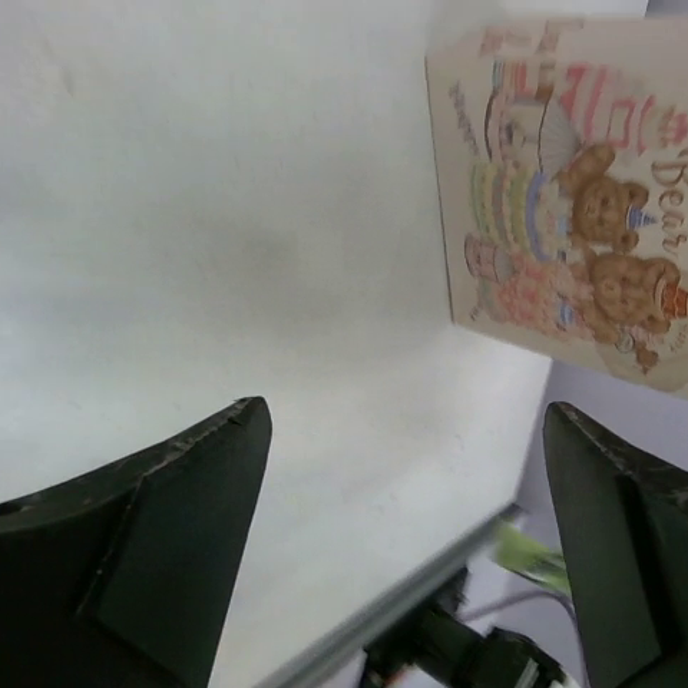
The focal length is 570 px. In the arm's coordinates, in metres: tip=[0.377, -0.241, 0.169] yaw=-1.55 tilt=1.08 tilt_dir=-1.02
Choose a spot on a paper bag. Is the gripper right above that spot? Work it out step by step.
Paper bag: pixel (668, 204)
Spot straight below the gripper: (100, 312)
Offset right in the image ≈ 0.226 m
Offset up in the image ≈ 0.023 m
Image right, in the arm's axes = (cos(yaw), sin(yaw)) = (cos(-1.55), sin(-1.55)) = (0.021, -1.000)
Image up, in the arm's axes = (-sin(yaw), cos(yaw)) = (1.000, 0.021)
Move = offset right × image right + offset up × image up = 0.226 × (0.021, -1.000) + 0.023 × (1.000, 0.021) = (0.028, -0.226) m
New position = tip + move = (0.377, -0.241) + (0.028, -0.226) = (0.405, -0.467) m
Length of the move = √(0.028² + (-0.226)²) = 0.228 m
Lined up (within 0.02 m)? 0.228 ≥ 0.02, so no
